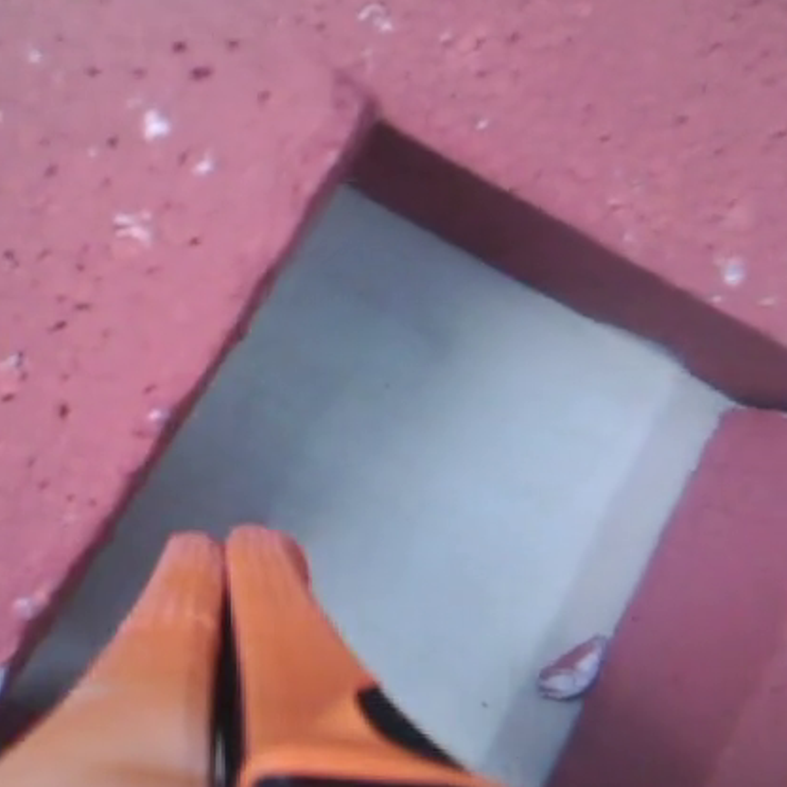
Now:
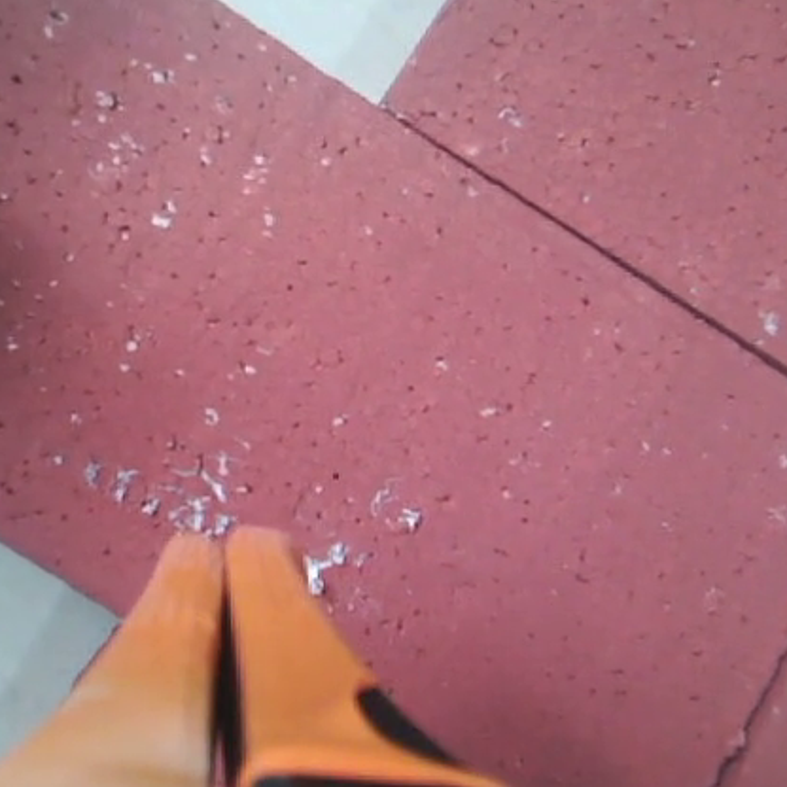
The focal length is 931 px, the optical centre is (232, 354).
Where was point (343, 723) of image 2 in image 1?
on the gripper
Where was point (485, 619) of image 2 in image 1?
hidden
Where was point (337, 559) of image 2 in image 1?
hidden
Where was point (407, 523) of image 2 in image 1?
hidden
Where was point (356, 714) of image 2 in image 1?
on the gripper
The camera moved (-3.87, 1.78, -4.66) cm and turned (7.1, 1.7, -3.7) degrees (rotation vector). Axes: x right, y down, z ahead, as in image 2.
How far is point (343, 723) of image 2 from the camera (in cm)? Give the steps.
Same point in image 1: it moves with the camera, so can't triangulate
Depth ≈ 7.5 cm
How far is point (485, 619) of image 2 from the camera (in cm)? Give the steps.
Same point in image 1: hidden, so can't triangulate
Depth ≈ 18.8 cm
